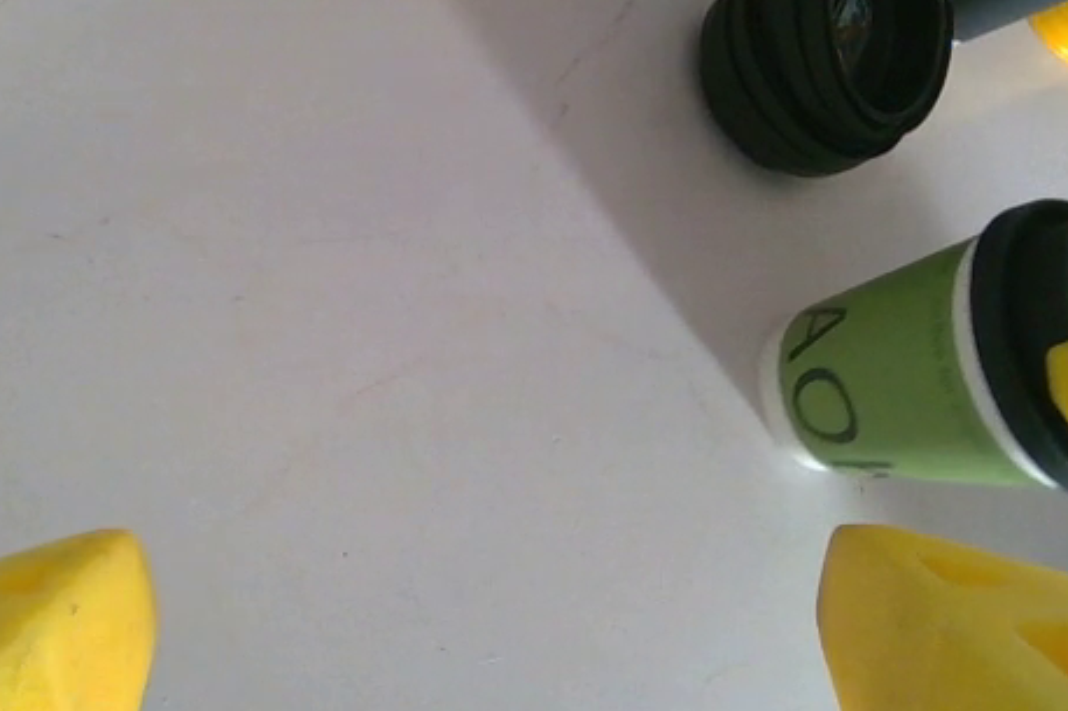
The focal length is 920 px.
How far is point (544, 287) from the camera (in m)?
0.316
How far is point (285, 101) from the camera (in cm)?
29.2
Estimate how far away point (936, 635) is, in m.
0.072
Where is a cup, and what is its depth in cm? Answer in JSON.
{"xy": [912, 374], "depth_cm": 27.3}
